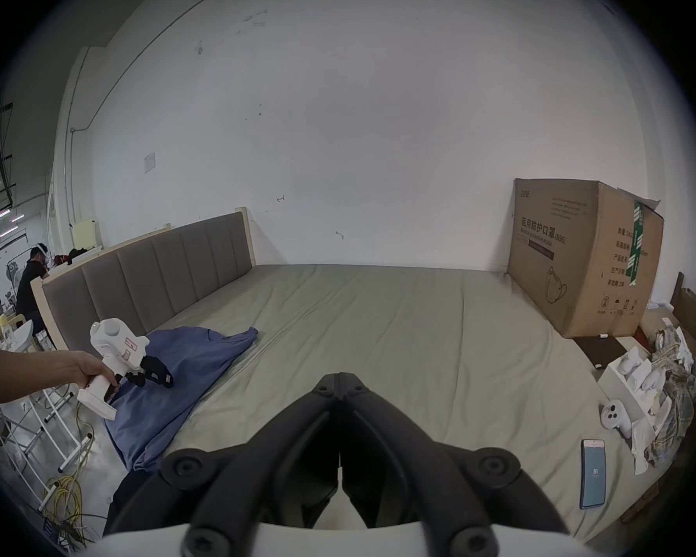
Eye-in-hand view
<question>Distance of the spot at pixel (367, 220) from the lens?
A: 59.9 centimetres B: 110.7 centimetres</question>
<answer>B</answer>
<question>Distance of the spot at pixel (504, 380) from the lens?
A: 39.3 centimetres B: 56.1 centimetres</question>
<answer>A</answer>
<question>Distance of the spot at pixel (346, 205) from the lens?
A: 110.3 centimetres B: 68.1 centimetres C: 289.4 centimetres D: 178.6 centimetres</question>
<answer>A</answer>
<question>Distance of the spot at pixel (205, 293) from the lens?
A: 197.7 centimetres B: 43.7 centimetres C: 92.9 centimetres</question>
<answer>C</answer>
<question>Distance of the spot at pixel (225, 411) from the lens?
A: 16.9 centimetres B: 35.8 centimetres C: 8.0 centimetres D: 75.9 centimetres</question>
<answer>B</answer>
<question>Distance of the spot at pixel (286, 219) from the lens?
A: 183.9 centimetres B: 120.6 centimetres</question>
<answer>B</answer>
<question>Give the depth of the spot at pixel (236, 320) relative to the camera.
A: 36.9 centimetres B: 70.2 centimetres C: 133.7 centimetres</question>
<answer>B</answer>
